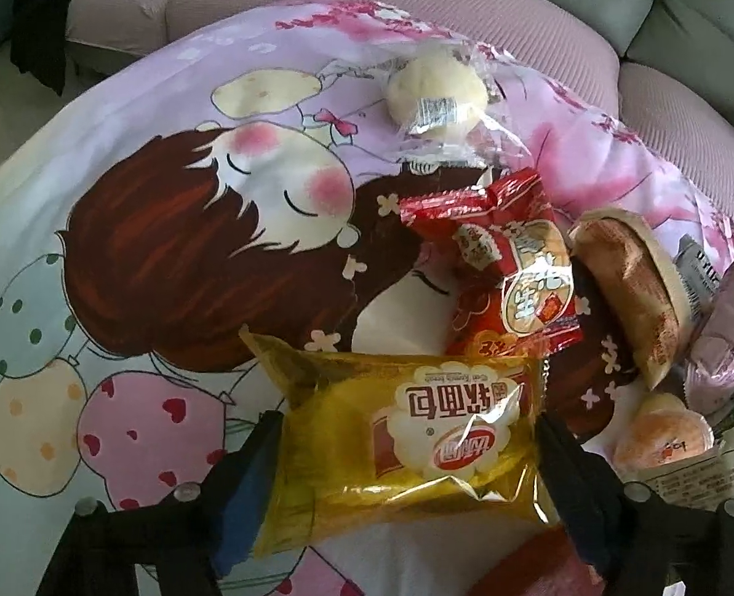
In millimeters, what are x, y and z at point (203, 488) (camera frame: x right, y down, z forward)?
(-39, 43, 73)

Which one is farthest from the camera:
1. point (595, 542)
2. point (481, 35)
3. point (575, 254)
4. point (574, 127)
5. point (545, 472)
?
point (481, 35)

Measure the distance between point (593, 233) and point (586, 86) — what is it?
33.4 centimetres

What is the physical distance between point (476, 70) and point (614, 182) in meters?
0.135

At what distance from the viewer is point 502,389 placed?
100mm

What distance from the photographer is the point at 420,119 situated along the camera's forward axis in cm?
16.8

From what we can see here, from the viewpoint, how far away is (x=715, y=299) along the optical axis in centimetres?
13.3

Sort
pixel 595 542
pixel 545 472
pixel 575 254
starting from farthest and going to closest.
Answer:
pixel 575 254
pixel 545 472
pixel 595 542

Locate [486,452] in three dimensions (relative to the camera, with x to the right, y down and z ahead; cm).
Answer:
(3.3, 4.3, 9.5)

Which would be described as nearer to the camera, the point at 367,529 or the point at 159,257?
the point at 367,529

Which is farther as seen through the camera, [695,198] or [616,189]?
[695,198]

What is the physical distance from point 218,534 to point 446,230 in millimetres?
121

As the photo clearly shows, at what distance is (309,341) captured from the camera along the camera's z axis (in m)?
0.143

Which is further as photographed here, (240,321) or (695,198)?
(695,198)

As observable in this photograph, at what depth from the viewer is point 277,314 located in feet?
0.476

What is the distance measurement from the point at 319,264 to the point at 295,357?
0.056m

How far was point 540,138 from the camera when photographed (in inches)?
8.83

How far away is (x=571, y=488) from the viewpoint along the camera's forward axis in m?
0.073

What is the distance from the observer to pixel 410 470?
3.62 inches

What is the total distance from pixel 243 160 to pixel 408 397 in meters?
0.145

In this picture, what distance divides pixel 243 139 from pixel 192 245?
0.069m

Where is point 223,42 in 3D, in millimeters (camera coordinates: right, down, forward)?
(-119, -201, 234)

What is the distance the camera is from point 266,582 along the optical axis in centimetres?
9.7
